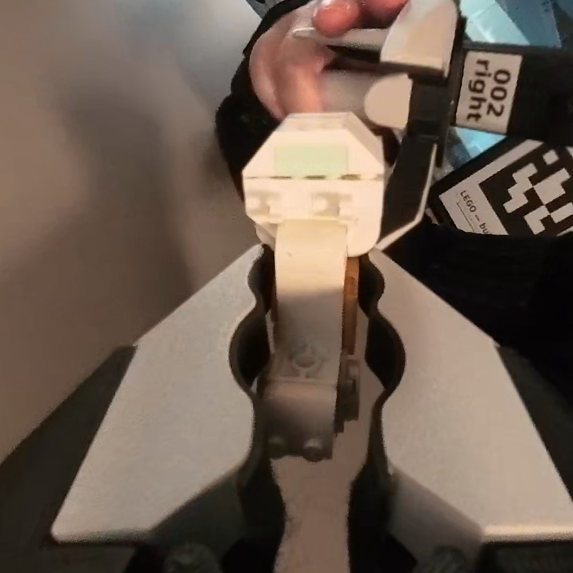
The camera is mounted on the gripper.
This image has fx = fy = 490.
hey which is further back, point (542, 77) or point (109, 349)
1. point (109, 349) 2. point (542, 77)
Answer: 2
What's the camera's distance to point (553, 479)?
1. 2.6 in 2. 1.4 in
Answer: 1
please estimate depth for point (107, 135)
1. 8.4 in 2. 2.0 in 3. 4.1 in
Answer: 1
3.2 in — is point (15, 26) closer than that to the camera?
1. Yes 2. No
Answer: 2
Is point (542, 431) at a shallower depth than point (258, 198)?
1. Yes 2. No
Answer: 1
I'd like to know the distance between point (258, 198) and point (109, 349).
1. 6.5 in 2. 3.1 in
Answer: 2
